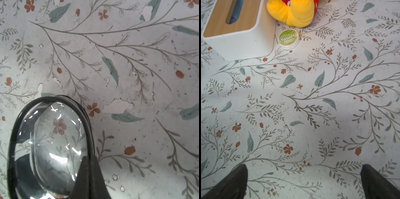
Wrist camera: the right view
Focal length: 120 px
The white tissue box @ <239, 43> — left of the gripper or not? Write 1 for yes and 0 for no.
1

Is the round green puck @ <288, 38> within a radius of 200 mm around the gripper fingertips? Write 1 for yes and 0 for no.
0

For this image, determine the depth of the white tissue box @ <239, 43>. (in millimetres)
233 mm

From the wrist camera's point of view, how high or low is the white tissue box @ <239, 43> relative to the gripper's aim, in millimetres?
Up by 83 mm

